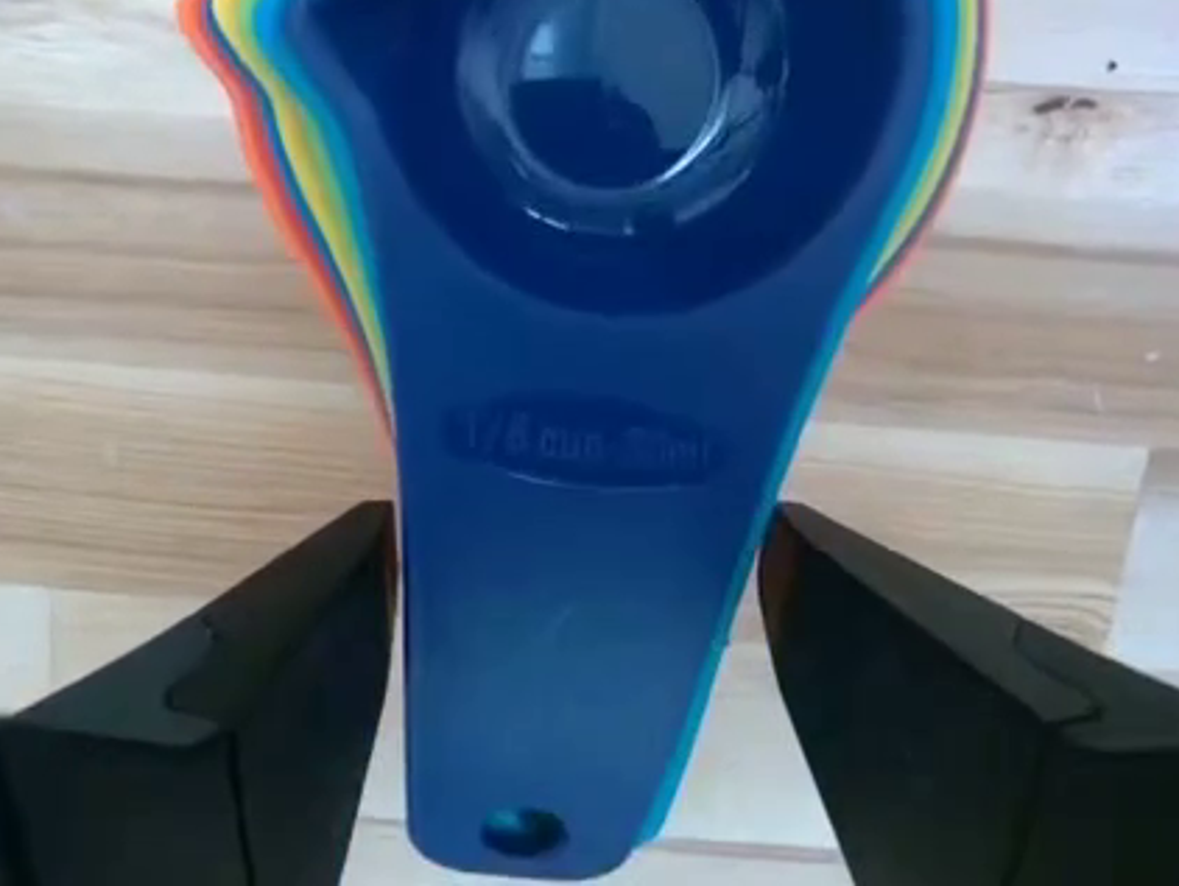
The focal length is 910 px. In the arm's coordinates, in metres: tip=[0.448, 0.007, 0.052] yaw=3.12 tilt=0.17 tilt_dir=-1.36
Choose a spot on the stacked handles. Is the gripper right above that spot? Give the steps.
Stacked handles: pixel (568, 610)
Where the gripper would land: (587, 544)
Gap right in the image ≈ -0.002 m
Gap up in the image ≈ -0.001 m
Image right, in the arm's axes = (cos(yaw), sin(yaw)) = (cos(3.12), sin(3.12)) = (-1.000, 0.022)
Image up, in the arm's axes = (-sin(yaw), cos(yaw)) = (-0.022, -1.000)
Move = gap right × image right + gap up × image up = -0.002 × (-1.000, 0.022) + (-0.001) × (-0.022, -1.000) = (0.002, 0.001) m
Target = tip + move = (0.448, 0.007) + (0.002, 0.001) = (0.450, 0.008) m
Length of the move = √(0.002² + 0.001²) = 0.002 m
Lined up (within 0.02 m)? 0.002 < 0.02, so yes
